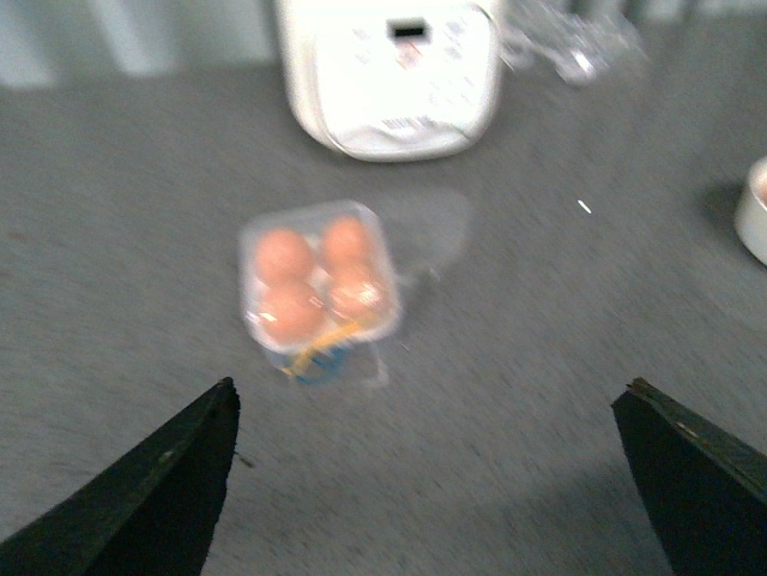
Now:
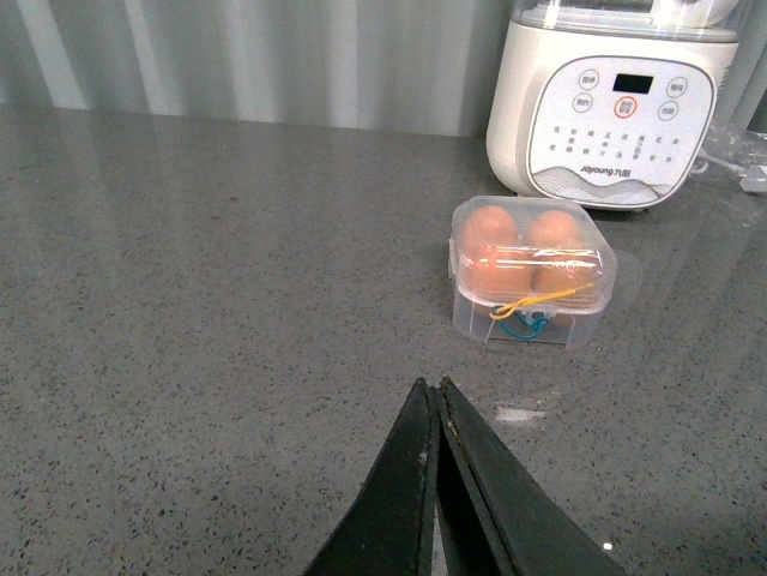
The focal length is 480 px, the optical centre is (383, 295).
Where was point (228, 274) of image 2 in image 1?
[25, 354]
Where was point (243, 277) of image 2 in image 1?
[44, 355]
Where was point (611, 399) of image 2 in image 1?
[410, 408]
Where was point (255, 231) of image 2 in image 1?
[49, 279]
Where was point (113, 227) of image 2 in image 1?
out of view
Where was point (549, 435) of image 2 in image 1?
[353, 468]
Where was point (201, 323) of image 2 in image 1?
[5, 435]
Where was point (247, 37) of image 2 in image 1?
out of view
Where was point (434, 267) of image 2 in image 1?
hidden
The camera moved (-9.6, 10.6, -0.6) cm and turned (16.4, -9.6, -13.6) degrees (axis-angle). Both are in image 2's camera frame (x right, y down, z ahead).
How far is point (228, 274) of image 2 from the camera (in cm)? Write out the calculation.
In image 1: (25, 354)
Lens distortion: small
With the camera's turn undone = (25, 354) rotated by (-16.4, 9.6, 13.6) degrees = (104, 412)
Parallax in y = 412 - 274 = 138 px
Pixels from centre = 412 - 295 = 117 px
Depth = (focal length × move down - pixels from centre × move ahead) / parallax = (480 × 10.6 - 117 × (-0.6)) / 138 = (5088 - (-70.2)) / 138 = 5158.2 / 138 = 37.4 cm
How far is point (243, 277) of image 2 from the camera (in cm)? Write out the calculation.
In image 1: (44, 355)
Lens distortion: small
With the camera's turn undone = (44, 355) rotated by (-16.4, 9.6, 13.6) degrees = (119, 417)
Parallax in y = 417 - 277 = 140 px
Pixels from centre = 417 - 295 = 122 px
Depth = (focal length × move down - pixels from centre × move ahead) / parallax = (480 × 10.6 - 122 × (-0.6)) / 140 = (5088 - (-73.2)) / 140 = 5161.2 / 140 = 36.9 cm
